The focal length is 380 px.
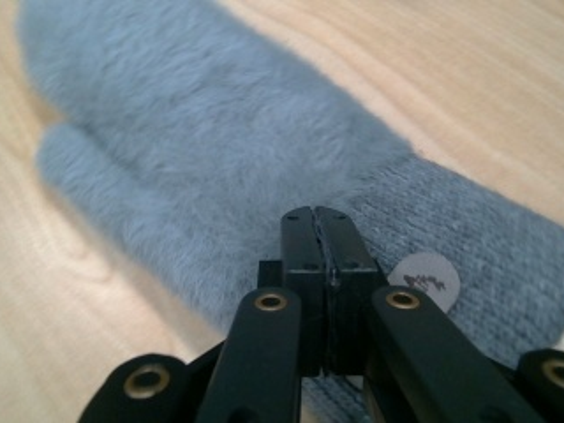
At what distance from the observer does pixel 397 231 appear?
117 mm

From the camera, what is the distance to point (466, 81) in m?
0.161

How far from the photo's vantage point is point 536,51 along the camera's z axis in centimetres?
16.6

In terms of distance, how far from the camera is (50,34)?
0.541ft

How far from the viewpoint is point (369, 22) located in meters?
0.176

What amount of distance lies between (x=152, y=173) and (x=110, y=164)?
18mm

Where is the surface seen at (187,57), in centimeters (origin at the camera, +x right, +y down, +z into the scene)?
(-3.9, -6.4, 15.8)

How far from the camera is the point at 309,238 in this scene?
0.300 feet

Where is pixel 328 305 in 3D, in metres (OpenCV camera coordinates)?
(0.010, 0.019, 0.079)

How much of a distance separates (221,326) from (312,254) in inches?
1.58

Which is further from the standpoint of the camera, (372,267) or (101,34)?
(101,34)

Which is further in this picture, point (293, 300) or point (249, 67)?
point (249, 67)

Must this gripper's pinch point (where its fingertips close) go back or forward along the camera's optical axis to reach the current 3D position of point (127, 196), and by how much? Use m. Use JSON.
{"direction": "forward", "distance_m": 0.020}

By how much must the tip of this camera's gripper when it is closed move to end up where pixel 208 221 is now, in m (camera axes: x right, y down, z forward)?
(-0.033, -0.005, 0.016)

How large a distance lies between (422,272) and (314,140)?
0.060 metres

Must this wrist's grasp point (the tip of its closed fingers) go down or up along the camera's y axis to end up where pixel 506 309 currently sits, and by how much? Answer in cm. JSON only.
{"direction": "down", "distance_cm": 1.7}

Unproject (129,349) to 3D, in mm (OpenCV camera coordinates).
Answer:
(-50, 45, 125)

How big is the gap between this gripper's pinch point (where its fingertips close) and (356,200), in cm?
2.7

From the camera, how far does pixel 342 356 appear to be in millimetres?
77

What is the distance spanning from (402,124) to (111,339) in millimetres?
133

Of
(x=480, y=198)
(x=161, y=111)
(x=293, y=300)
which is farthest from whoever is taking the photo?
(x=161, y=111)

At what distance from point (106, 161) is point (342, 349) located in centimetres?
11.3

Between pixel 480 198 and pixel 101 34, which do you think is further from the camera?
pixel 101 34

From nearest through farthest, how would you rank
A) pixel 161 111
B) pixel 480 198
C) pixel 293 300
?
pixel 293 300 < pixel 480 198 < pixel 161 111

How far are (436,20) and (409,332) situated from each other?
164mm

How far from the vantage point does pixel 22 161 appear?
154 mm

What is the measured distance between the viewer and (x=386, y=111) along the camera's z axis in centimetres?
15.6
